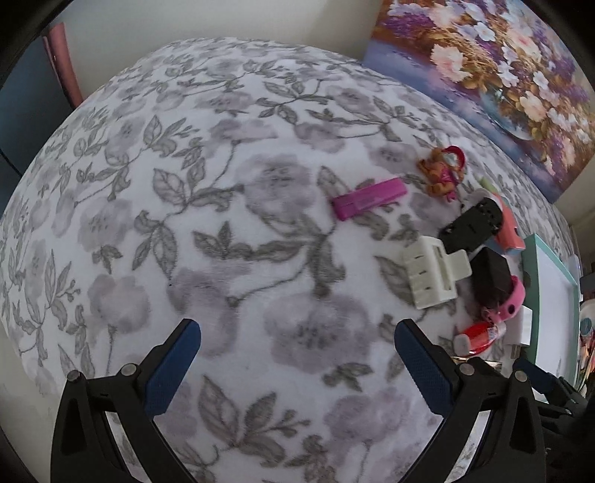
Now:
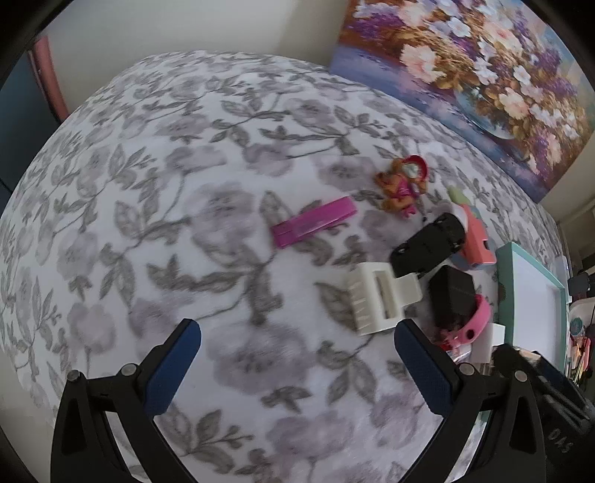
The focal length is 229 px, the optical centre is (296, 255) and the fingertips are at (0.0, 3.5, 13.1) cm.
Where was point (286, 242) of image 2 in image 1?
[347, 214]
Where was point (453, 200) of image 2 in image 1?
[488, 189]
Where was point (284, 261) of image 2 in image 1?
[345, 233]
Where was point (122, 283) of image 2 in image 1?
[162, 252]
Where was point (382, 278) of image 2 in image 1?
[437, 253]
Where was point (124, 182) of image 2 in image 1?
[163, 150]
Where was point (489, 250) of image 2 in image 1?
[519, 236]
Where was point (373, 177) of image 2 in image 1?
[416, 163]
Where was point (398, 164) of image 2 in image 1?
[438, 153]
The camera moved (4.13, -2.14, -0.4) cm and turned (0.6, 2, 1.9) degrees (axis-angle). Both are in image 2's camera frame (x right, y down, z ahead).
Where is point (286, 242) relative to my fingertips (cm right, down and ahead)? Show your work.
Match in image 1: (347, 214)
Lens distortion: small
Without the rotation = (347, 214) rotated by (-0.6, -2, -1.9) degrees = (337, 215)
Shift in x = 337 - 286 = 51 px
Pixels from centre = 337 - 296 = 41 px
Depth = (focal length * move right - pixels from centre * move ahead) / shift = (229 * 4.13 - 41 * (-0.4)) / 51 = (945.77 - (-16.4)) / 51 = 962.17 / 51 = 18.9 cm
Right of the camera = (x - centre x) * depth / focal length = (286 - 296) * 18.9 / 229 = -0.8 cm
Down from the camera = (y - centre y) * depth / focal length = (242 - 255) * 18.9 / 229 = -1.1 cm
Offset = (right, down, depth) - fingertips = (-0.8, -1.1, 18.9) - (0.0, 3.5, 13.1) = (-0.8, -4.6, 5.8) cm
Would closing now pinch that exact spot? no
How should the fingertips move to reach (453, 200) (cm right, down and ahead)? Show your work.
Match in image 1: (488, 189)
Lens distortion: too large to triangulate
Depth by eye: about 20.7 cm
Right of the camera: about 17.7 cm
Down from the camera: about -6.2 cm
Offset = (right, down, depth) - fingertips = (17.7, -6.2, 20.7) - (0.0, 3.5, 13.1) = (17.7, -9.7, 7.6) cm
Would closing now pinch that exact spot? no
